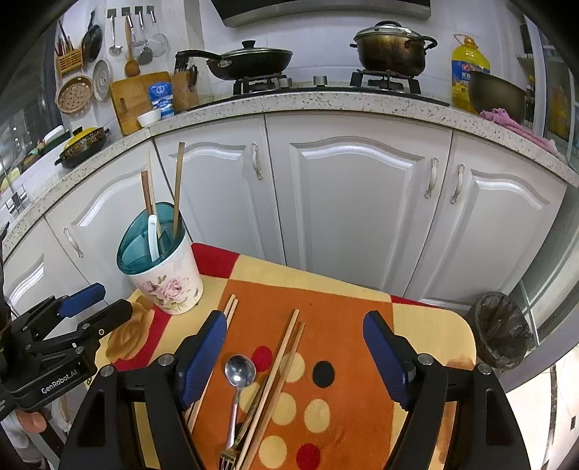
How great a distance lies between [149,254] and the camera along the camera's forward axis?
31.6cm

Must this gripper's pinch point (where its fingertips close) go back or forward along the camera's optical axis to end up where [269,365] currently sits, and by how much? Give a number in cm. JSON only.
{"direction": "forward", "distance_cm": 12.4}

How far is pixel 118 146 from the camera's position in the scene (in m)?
0.459

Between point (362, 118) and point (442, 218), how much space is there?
1.060ft

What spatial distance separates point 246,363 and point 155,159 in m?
0.759

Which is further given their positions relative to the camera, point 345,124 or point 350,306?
point 345,124

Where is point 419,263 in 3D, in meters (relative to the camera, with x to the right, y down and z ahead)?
(0.394, 0.021, 0.607)

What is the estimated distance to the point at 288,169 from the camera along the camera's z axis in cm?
55.0

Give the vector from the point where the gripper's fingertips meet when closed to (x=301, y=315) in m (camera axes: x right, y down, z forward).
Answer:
(0.013, 0.046, 0.175)

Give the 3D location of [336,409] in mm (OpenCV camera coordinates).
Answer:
(50, 172, 205)

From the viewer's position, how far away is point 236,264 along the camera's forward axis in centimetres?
39.2

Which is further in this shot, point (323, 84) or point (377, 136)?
point (323, 84)

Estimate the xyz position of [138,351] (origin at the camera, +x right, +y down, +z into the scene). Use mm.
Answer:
(-243, 150, 269)

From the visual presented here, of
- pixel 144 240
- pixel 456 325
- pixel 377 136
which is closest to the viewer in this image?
pixel 456 325

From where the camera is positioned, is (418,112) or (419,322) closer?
(419,322)

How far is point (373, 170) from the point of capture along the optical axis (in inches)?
18.57

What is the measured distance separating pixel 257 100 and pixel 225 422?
1.937 ft

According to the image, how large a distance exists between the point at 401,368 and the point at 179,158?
30.6 cm

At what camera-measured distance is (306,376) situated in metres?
0.240

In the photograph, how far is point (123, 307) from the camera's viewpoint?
137 millimetres

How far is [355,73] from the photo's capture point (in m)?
0.516

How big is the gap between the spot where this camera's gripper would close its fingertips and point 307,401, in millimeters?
157

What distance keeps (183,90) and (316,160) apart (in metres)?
0.802

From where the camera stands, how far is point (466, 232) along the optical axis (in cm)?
47.0

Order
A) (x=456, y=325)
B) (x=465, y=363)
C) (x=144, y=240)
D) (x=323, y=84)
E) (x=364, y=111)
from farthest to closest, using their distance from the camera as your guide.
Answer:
(x=323, y=84)
(x=364, y=111)
(x=144, y=240)
(x=456, y=325)
(x=465, y=363)

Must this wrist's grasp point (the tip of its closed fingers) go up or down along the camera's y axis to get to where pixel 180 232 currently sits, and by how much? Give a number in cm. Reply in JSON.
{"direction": "up", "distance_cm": 6.9}

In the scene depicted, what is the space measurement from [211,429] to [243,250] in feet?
2.331
